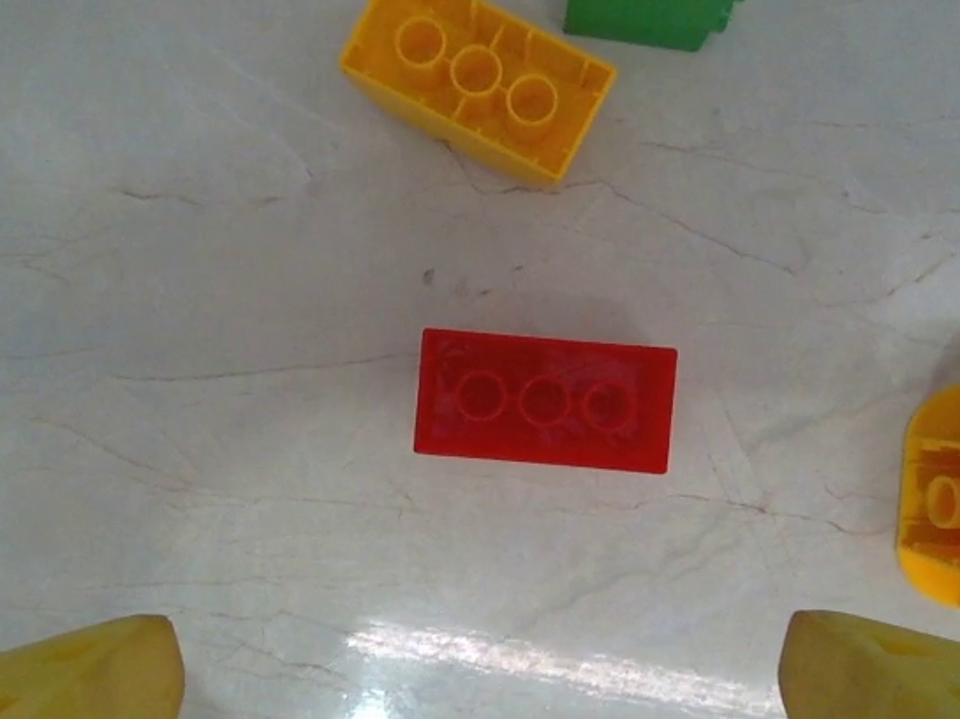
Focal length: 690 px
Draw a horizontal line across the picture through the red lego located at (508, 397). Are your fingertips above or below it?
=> Below.
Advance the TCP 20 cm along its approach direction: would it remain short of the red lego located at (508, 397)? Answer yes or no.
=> No.
